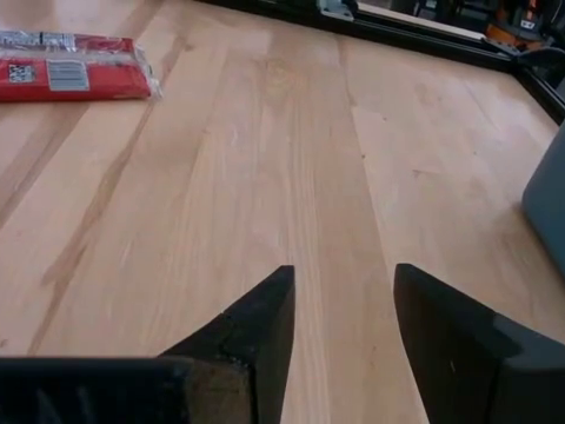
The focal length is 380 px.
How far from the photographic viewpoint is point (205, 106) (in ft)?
1.127

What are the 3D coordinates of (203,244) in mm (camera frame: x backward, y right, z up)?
(-238, -48, -20)

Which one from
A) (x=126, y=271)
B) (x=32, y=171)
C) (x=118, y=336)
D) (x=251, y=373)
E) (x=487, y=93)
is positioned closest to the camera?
(x=251, y=373)

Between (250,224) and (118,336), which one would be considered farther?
(250,224)

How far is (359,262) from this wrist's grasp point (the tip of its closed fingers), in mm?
147

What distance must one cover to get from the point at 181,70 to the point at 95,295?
0.254 m

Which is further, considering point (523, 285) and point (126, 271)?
point (523, 285)

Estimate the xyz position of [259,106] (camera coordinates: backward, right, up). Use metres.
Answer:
(-0.362, -0.021, 0.099)

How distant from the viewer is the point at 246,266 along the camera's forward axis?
9.15 inches

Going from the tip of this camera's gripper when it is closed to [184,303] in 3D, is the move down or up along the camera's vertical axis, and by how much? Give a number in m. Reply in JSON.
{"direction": "down", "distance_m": 0.030}

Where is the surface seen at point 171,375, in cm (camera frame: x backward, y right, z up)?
(-3.5, -1.0, -1.5)

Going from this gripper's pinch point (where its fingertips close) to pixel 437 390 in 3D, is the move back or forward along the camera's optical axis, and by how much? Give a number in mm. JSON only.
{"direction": "back", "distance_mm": 31}

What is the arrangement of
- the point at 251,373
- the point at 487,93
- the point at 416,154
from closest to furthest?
the point at 251,373, the point at 416,154, the point at 487,93

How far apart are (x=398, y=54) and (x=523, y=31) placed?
2584 mm

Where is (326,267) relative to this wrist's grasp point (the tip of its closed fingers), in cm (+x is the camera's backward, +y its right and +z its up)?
(-13.4, 1.1, -1.7)

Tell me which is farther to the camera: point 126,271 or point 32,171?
point 32,171

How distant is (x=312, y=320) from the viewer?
214 mm

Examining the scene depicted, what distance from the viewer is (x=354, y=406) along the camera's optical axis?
185mm

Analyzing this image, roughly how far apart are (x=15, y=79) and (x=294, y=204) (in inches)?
8.99

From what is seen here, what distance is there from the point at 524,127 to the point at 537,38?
2746 mm

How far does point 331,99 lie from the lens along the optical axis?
0.399m

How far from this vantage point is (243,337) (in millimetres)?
64

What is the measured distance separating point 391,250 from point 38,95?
0.942 feet

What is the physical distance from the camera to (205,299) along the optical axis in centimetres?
21.2

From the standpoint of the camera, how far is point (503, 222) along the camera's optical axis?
0.310 m

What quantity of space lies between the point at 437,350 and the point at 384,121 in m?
0.344

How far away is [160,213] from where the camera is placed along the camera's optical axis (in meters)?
0.249
